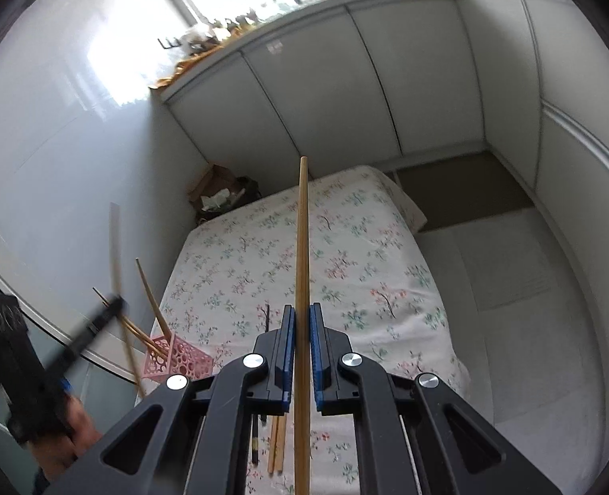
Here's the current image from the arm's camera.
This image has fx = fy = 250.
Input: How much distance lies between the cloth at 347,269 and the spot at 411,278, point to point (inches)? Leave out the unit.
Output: 4.1
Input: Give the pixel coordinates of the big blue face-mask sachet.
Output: no big blue face-mask sachet in view
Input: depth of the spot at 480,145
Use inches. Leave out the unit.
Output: 31.1
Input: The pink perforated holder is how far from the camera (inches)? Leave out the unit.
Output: 12.1
